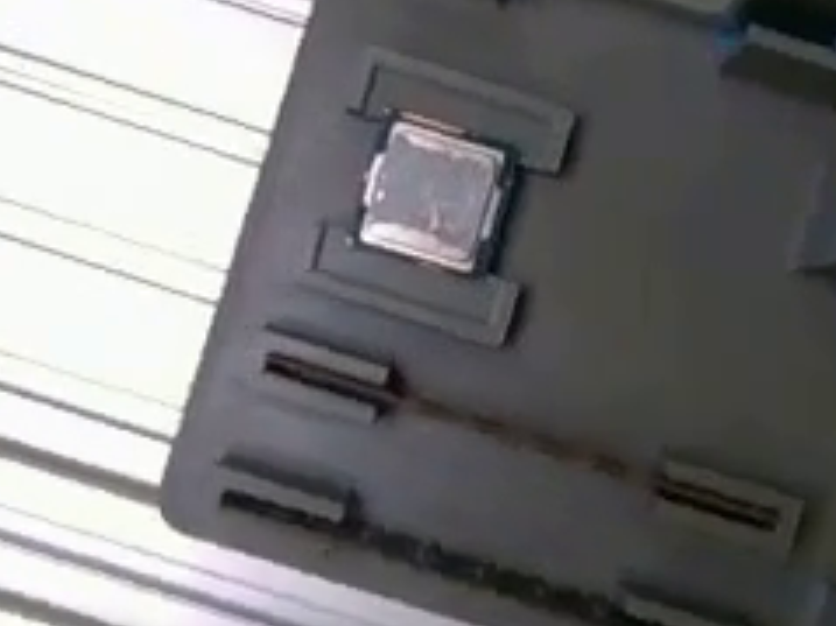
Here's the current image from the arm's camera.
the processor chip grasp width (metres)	0.034
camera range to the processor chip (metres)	0.353
